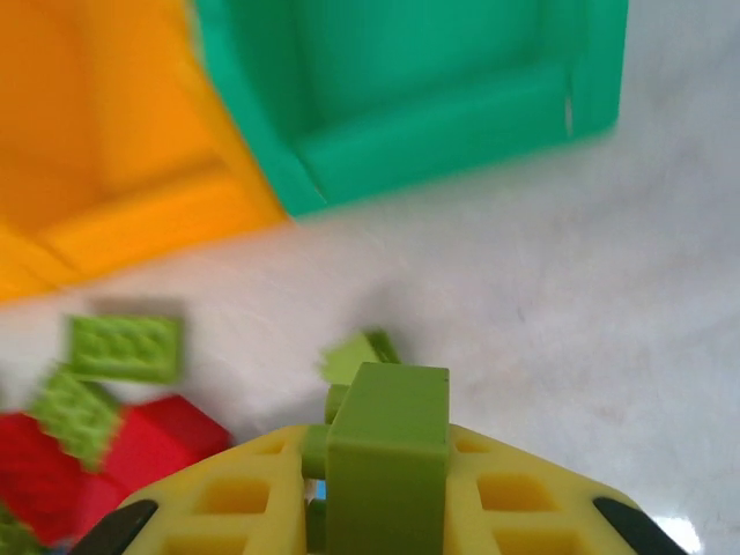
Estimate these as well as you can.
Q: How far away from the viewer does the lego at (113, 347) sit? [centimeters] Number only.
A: 22.5
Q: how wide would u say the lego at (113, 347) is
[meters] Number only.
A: 0.031
